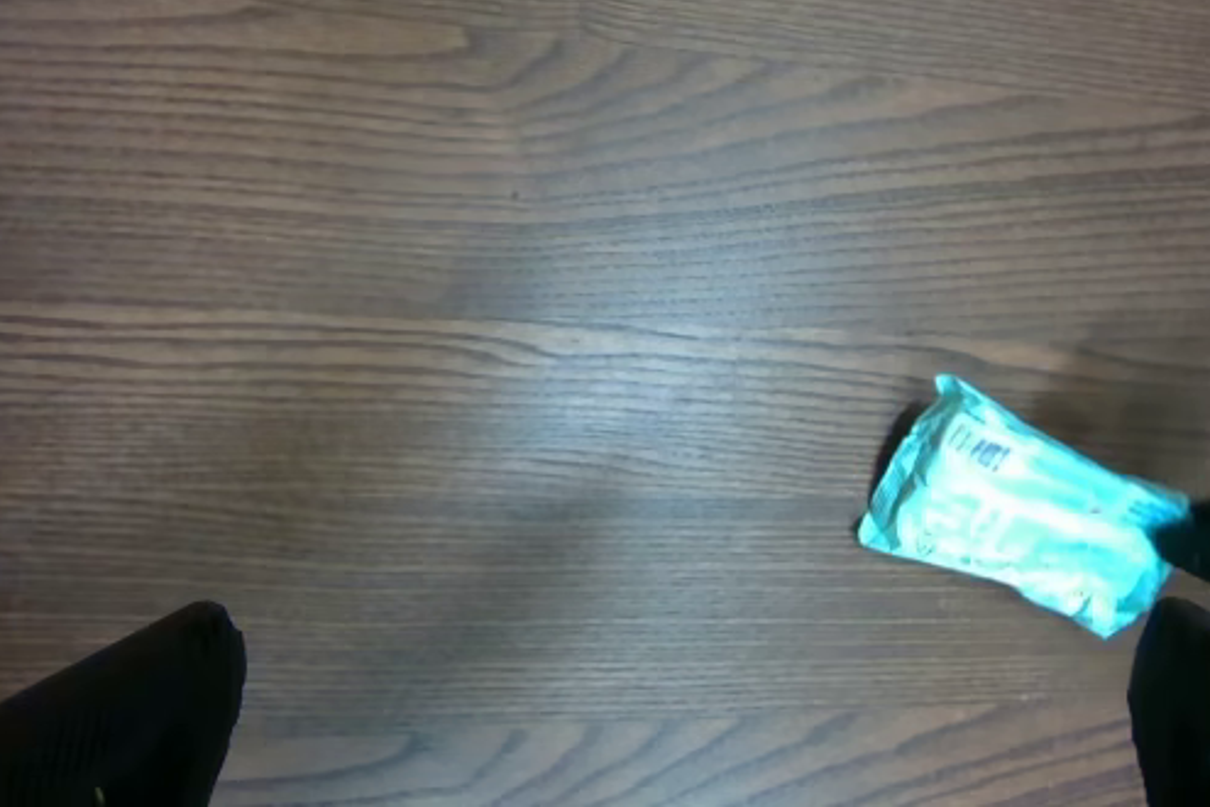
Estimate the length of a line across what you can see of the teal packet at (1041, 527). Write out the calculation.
Physical size ≈ 12.6 cm
Opposite edges: (896, 455), (1158, 586)
Size in pixels = √((1158 - 896)² + (586 - 455)²) = 293 px
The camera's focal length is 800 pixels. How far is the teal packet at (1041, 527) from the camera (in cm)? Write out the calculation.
Depth = focal length × physical size / size in pixels = 800 × 12.6 / 293 = 34.4 cm
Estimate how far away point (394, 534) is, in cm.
31.1
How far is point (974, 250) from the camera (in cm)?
36.6
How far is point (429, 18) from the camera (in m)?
0.326
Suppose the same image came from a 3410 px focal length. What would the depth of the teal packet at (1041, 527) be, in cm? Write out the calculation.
Depth = focal length × physical size / size in pixels = 3410 × 12.6 / 293 = 146.6 cm
